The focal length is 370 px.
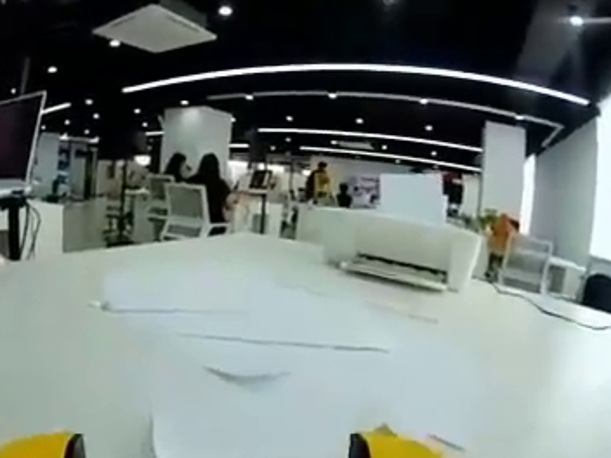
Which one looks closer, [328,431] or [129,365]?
[328,431]

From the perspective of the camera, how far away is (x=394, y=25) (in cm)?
330.1

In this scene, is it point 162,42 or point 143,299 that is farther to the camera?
point 162,42

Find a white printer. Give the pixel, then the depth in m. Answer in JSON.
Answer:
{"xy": [405, 247], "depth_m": 0.912}

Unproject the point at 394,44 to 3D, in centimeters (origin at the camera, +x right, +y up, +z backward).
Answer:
(111.1, 207.1, -371.1)

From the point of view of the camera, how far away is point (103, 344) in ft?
1.057

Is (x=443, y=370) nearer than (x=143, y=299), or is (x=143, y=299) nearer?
(x=443, y=370)

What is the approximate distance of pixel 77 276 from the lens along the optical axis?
0.537 m

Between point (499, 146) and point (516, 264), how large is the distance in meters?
3.090

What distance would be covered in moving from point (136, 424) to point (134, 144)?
16.763ft

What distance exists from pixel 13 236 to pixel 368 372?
3.143 feet

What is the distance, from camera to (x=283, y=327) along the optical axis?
46.7cm

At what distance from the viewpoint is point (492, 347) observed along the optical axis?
1.604ft

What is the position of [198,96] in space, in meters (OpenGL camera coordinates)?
(-1.563, 2.120, -5.332)

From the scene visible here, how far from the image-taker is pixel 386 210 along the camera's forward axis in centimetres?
116.7

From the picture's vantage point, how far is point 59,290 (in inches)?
17.77

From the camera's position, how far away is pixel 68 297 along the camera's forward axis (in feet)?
1.427

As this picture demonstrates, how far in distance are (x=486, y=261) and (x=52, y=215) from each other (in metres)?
3.392
